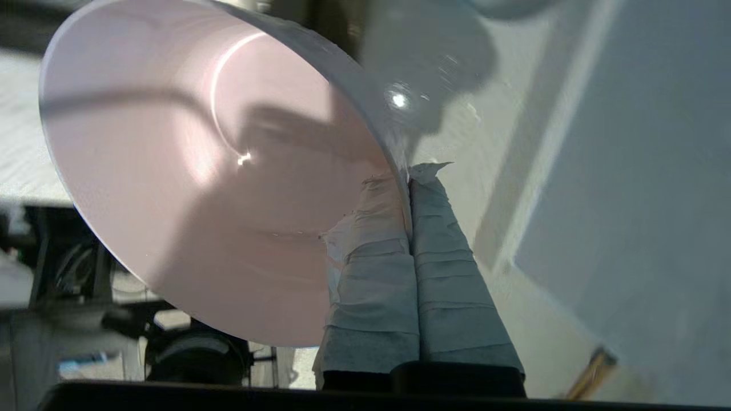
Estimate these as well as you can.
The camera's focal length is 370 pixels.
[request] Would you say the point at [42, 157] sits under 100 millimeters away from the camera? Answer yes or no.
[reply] no
